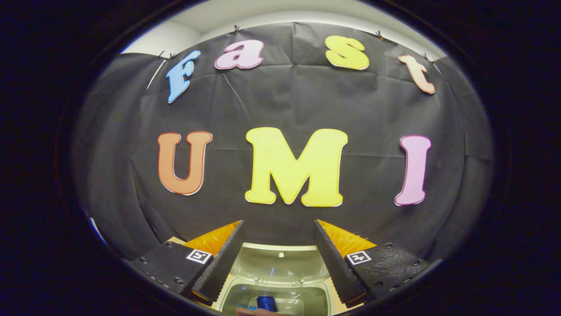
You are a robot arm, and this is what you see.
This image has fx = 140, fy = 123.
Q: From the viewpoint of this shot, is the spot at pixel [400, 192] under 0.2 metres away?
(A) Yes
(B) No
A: (B) No
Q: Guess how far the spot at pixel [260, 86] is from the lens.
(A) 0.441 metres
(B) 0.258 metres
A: (A) 0.441 metres
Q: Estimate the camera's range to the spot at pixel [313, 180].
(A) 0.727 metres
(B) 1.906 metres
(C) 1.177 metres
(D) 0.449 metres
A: (D) 0.449 metres
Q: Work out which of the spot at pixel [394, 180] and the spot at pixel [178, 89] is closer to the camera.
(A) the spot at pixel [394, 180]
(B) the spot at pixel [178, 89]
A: (A) the spot at pixel [394, 180]
